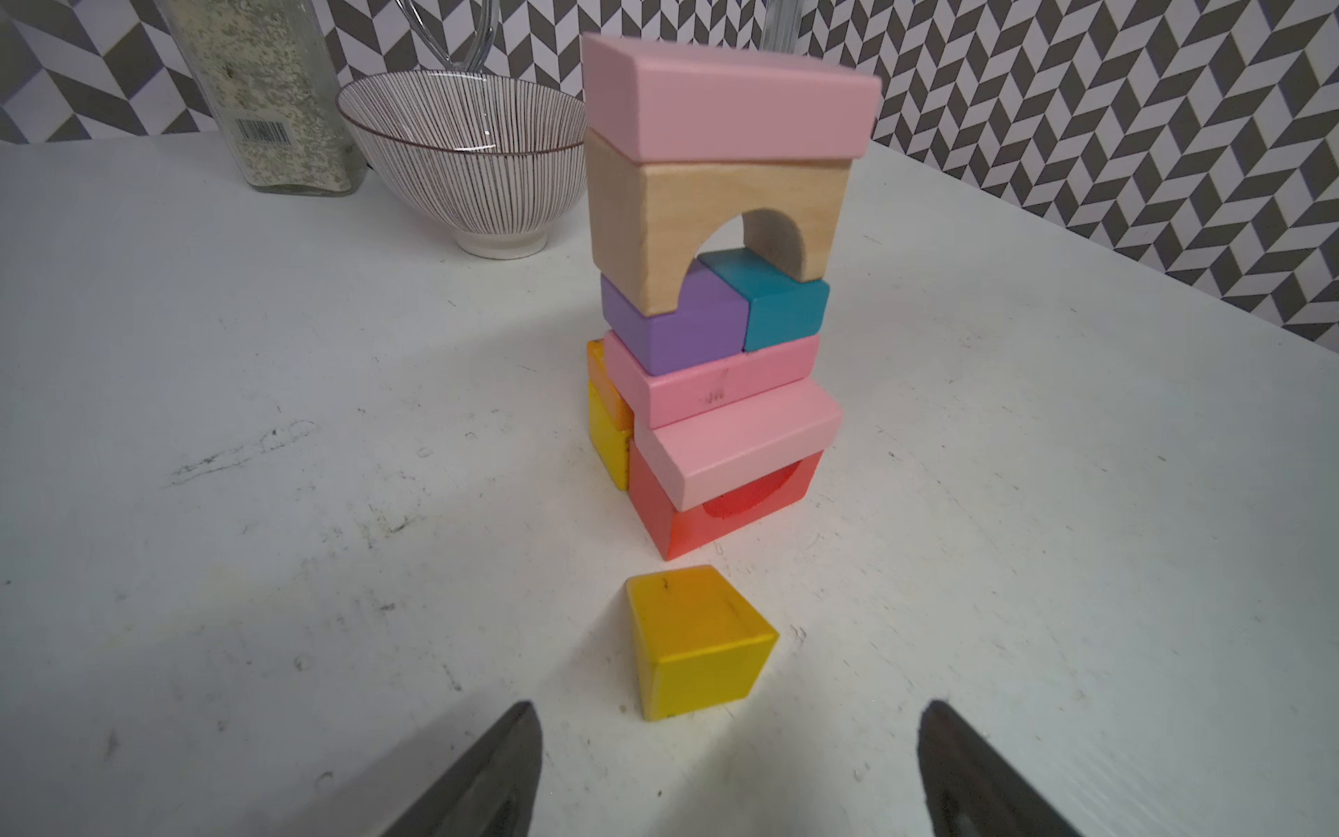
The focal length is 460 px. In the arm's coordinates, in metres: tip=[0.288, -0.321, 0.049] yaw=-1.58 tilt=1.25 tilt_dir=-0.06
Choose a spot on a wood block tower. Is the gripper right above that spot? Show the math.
Wood block tower: pixel (717, 304)
Where the gripper would land: (702, 778)
Gap right in the image ≈ -0.006 m, ignoring height (the point only appears right of the landing spot because of the viewpoint)
Gap up in the image ≈ 0.084 m
Image right, in the arm's axes = (cos(yaw), sin(yaw)) = (cos(-1.58), sin(-1.58)) = (-0.009, -1.000)
Image up, in the arm's axes = (-sin(yaw), cos(yaw)) = (1.000, -0.009)
Move = gap right · image right + gap up · image up = -0.006 · (-0.009, -1.000) + 0.084 · (1.000, -0.009) = (0.084, 0.005) m
Goal = tip + move = (0.288, -0.321) + (0.084, 0.005) = (0.372, -0.316) m
Length of the move = √(0.084² + 0.005²) = 0.084 m
Lined up (within 0.02 m)? 0.084 ≥ 0.02, so no
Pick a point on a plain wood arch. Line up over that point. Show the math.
Plain wood arch: pixel (646, 217)
Where the gripper would land: (702, 778)
Gap right in the image ≈ -0.024 m
Gap up in the image ≈ 0.075 m
Image right, in the arm's axes = (cos(yaw), sin(yaw)) = (cos(-1.58), sin(-1.58)) = (-0.009, -1.000)
Image up, in the arm's axes = (-sin(yaw), cos(yaw)) = (1.000, -0.009)
Move = gap right · image right + gap up · image up = -0.024 · (-0.009, -1.000) + 0.075 · (1.000, -0.009) = (0.075, 0.023) m
Goal = tip + move = (0.288, -0.321) + (0.075, 0.023) = (0.363, -0.298) m
Length of the move = √(0.075² + 0.023²) = 0.078 m
Lined up to begin with (within 0.02 m)? 0.078 ≥ 0.02, so no
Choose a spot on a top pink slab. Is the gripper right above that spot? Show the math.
Top pink slab: pixel (731, 102)
Where the gripper would land: (702, 778)
Gap right in the image ≈ -0.009 m, ignoring height (the point only appears right of the landing spot because of the viewpoint)
Gap up in the image ≈ 0.087 m
Image right, in the arm's axes = (cos(yaw), sin(yaw)) = (cos(-1.58), sin(-1.58)) = (-0.009, -1.000)
Image up, in the arm's axes = (-sin(yaw), cos(yaw)) = (1.000, -0.009)
Move = gap right · image right + gap up · image up = -0.009 · (-0.009, -1.000) + 0.087 · (1.000, -0.009) = (0.087, 0.008) m
Goal = tip + move = (0.288, -0.321) + (0.087, 0.008) = (0.375, -0.313) m
Length of the move = √(0.087² + 0.008²) = 0.087 m
Lined up (within 0.02 m)? 0.087 ≥ 0.02, so no
